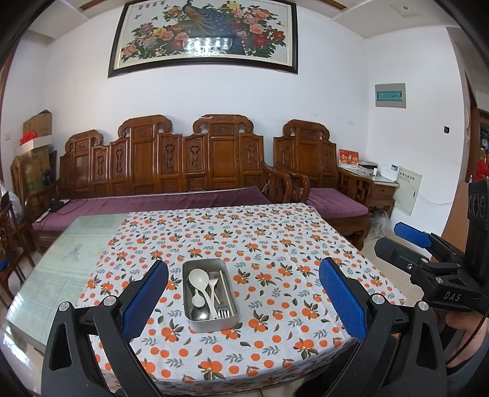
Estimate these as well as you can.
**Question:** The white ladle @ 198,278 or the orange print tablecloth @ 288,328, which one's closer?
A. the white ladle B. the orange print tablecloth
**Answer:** B.

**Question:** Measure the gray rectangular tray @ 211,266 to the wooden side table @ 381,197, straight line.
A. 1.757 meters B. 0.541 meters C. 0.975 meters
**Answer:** A.

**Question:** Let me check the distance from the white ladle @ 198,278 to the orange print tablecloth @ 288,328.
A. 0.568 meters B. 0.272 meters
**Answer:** B.

